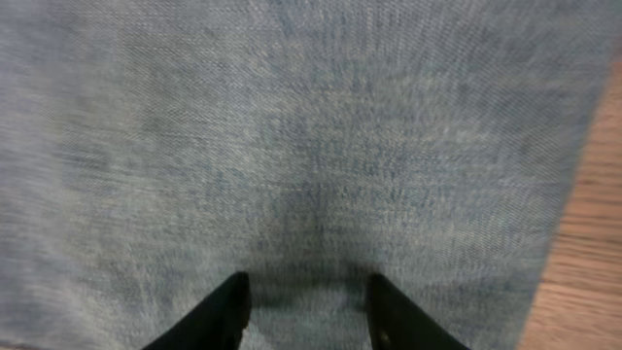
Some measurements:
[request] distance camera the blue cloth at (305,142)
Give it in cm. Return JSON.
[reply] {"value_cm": 9.6}
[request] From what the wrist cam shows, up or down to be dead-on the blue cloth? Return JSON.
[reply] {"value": "up"}
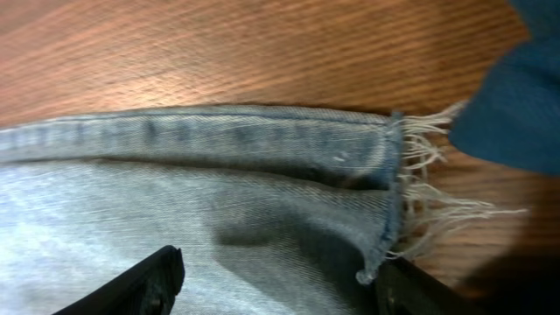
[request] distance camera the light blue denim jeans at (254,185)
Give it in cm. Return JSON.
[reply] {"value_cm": 10.6}
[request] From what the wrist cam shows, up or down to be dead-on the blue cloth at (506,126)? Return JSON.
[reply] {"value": "up"}
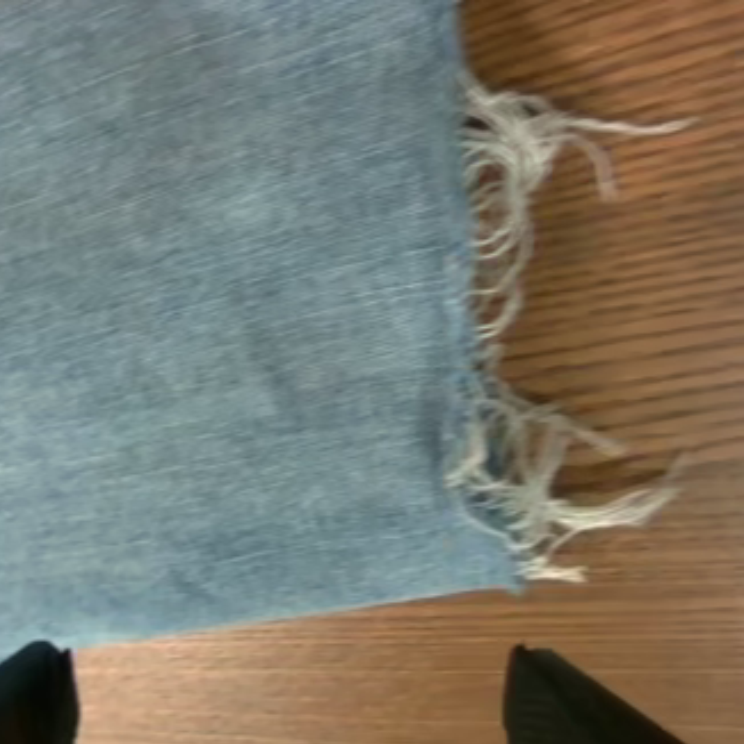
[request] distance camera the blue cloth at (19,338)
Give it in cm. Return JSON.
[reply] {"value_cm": 15.8}
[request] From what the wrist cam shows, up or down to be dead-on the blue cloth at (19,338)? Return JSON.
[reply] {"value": "up"}
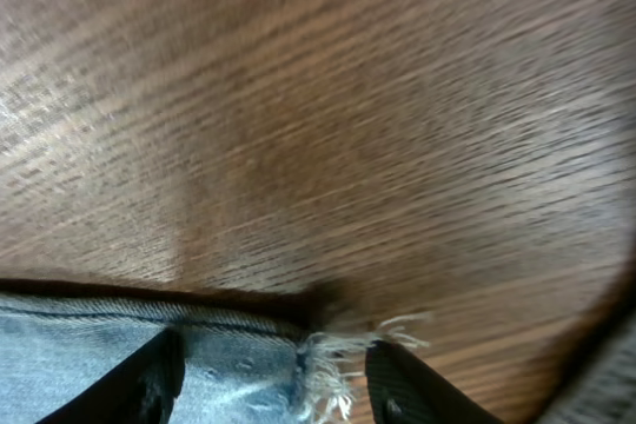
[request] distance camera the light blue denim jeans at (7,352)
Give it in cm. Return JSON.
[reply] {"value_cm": 10.6}
